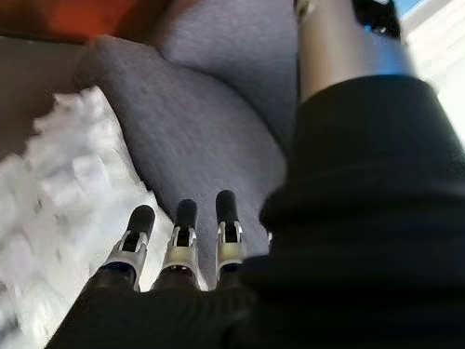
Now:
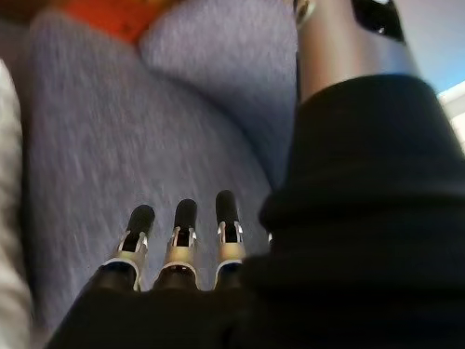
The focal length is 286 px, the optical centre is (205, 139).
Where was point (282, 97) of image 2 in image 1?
[266, 62]
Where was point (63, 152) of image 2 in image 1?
[161, 141]
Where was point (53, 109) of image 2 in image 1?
[141, 114]
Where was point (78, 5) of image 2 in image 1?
[65, 8]
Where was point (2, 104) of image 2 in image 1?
[111, 119]
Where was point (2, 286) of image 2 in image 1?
[168, 223]
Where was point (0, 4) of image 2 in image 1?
out of view
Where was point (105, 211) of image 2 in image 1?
[198, 171]
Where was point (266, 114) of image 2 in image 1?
[256, 77]
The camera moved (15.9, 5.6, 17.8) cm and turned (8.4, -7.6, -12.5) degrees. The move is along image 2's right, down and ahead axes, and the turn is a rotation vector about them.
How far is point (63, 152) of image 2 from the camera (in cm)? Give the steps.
Match in image 1: (161, 141)
Lens distortion: small
Corrected for the turn = (161, 141) rotated by (-8.4, 7.6, 12.5) degrees = (195, 177)
Parallax in x = 195 - 63 = 132 px
Pixels from centre = 195 - 205 = -10 px
Depth = (focal length * move right - pixels from centre * move ahead) / parallax = (286 * 15.9 - (-10) * 17.8) / 132 = (4547.4 - (-178)) / 132 = 4725.4 / 132 = 35.8 cm
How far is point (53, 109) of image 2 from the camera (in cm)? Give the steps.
Match in image 1: (141, 114)
Lens distortion: small
Corrected for the turn = (141, 114) rotated by (-8.4, 7.6, 12.5) degrees = (182, 147)
Parallax in x = 182 - 53 = 129 px
Pixels from centre = 182 - 205 = -23 px
Depth = (focal length * move right - pixels from centre * move ahead) / parallax = (286 * 15.9 - (-23) * 17.8) / 129 = (4547.4 - (-409.4)) / 129 = 4956.8 / 129 = 38.4 cm
